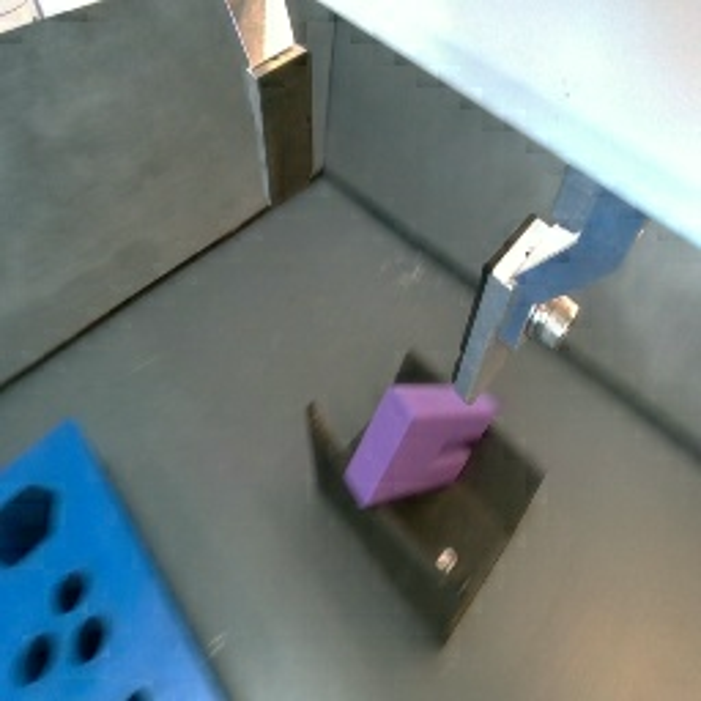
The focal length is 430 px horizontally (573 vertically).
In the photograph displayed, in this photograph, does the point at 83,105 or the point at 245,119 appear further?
the point at 245,119

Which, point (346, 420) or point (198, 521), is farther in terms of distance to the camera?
point (346, 420)

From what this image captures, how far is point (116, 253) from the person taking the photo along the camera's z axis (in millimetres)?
427

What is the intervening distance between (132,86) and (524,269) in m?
0.463

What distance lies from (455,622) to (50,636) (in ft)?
0.750

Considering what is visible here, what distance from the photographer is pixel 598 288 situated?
0.367 m

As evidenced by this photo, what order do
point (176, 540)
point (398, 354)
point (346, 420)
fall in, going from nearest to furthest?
1. point (176, 540)
2. point (346, 420)
3. point (398, 354)

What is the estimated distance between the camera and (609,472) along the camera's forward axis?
1.059 feet

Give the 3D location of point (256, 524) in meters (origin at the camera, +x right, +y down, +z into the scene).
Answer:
(-0.063, 0.093, 0.311)

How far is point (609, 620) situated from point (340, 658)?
17.1 cm

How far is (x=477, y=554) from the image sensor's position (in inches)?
11.29

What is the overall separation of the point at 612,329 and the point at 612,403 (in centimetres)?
4.7

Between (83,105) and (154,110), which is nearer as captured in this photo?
(83,105)

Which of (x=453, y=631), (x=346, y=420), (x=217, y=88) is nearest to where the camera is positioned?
(x=453, y=631)

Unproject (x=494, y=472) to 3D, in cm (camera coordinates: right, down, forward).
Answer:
(10.7, 6.3, 30.1)

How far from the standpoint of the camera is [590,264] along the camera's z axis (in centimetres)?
9.1

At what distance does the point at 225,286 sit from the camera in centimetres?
44.7

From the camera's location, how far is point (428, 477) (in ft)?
0.917

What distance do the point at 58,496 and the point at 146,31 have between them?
1.193 feet

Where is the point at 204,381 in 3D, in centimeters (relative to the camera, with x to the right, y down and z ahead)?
(-12.3, 1.9, 38.2)

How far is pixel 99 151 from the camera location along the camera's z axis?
42.0 cm

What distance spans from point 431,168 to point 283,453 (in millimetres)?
279

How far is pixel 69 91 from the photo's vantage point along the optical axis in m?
0.409
